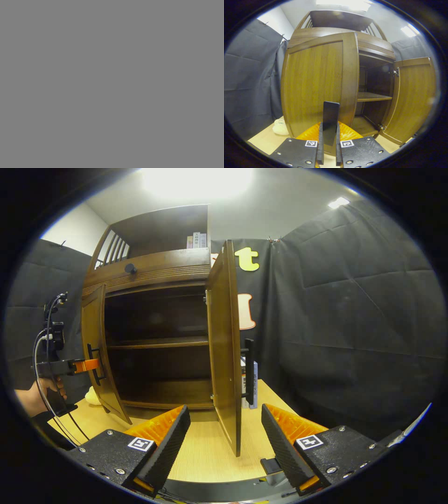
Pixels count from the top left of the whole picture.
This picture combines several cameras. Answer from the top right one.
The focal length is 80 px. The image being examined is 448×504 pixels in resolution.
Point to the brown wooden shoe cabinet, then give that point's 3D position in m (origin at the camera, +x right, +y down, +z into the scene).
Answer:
(338, 34), at (0.012, -0.144, 0.156)

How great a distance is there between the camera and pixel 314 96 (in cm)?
17.8

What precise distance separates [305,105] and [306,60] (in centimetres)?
14.1

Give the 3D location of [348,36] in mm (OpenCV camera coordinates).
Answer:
(36, -133, 148)

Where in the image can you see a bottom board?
(361,126)

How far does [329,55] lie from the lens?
167 millimetres

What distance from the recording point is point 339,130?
9.8 cm

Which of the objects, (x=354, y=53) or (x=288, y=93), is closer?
(x=354, y=53)

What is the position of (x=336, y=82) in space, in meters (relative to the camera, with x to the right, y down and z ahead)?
(0.000, -0.004, 0.162)

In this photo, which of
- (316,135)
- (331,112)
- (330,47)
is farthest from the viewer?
(330,47)

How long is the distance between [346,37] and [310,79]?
0.154 meters

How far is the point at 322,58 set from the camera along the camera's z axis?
17.3cm

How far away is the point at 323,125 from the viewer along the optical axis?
117mm

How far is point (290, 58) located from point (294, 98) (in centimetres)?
15.3

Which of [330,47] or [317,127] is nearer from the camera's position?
[317,127]

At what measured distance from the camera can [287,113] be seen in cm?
20.5

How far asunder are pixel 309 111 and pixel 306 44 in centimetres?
22.2

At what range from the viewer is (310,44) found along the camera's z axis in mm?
184

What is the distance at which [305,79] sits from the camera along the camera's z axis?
0.187 m
